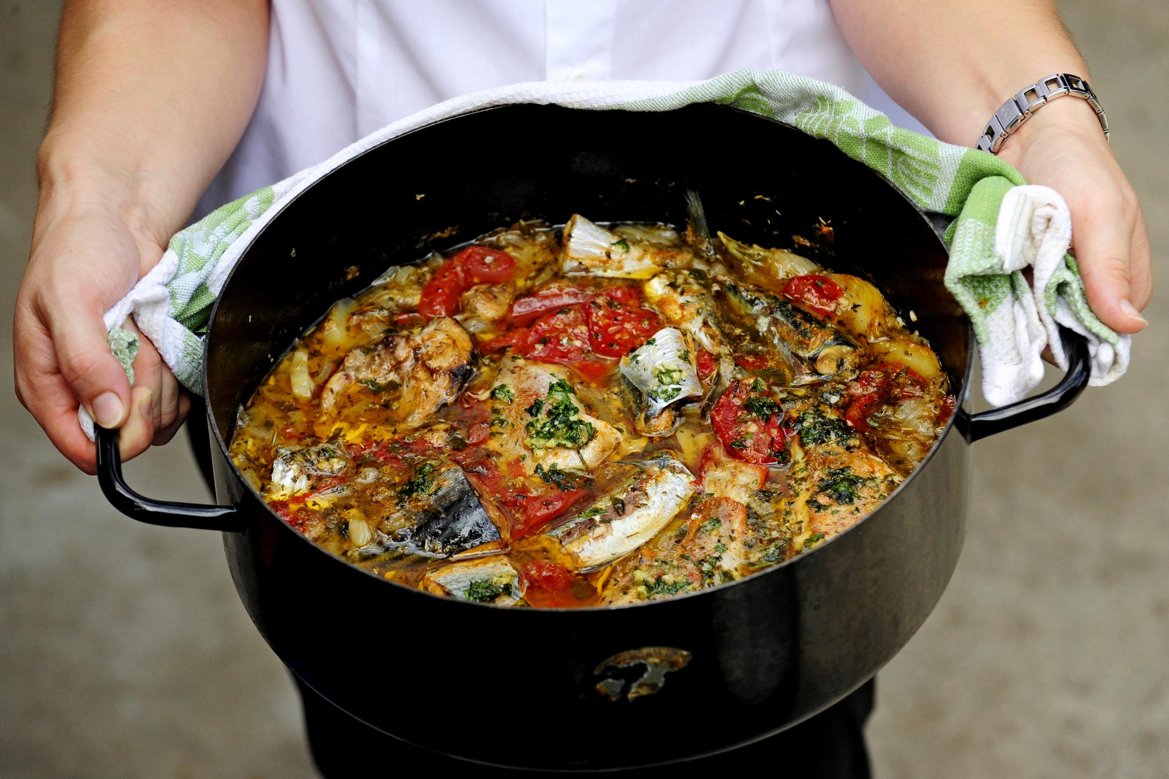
Q: how far between the white fish fillet near column 625, row 515 and the cooked tomato slice near column 546, row 302
In centimetres, please. Return JSON.
A: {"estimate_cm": 17.5}
Q: What depth does the camera see the white and green dish towel near column 775, row 95 at? In centimetres, please. Return JSON.
A: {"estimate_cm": 83.7}
Q: How far would I have to move to get from the silver bracelet near column 1032, row 104 to the spot at pixel column 788, row 205 in a straight line? In centimetres, please. Return JSON.
A: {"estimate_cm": 14.2}
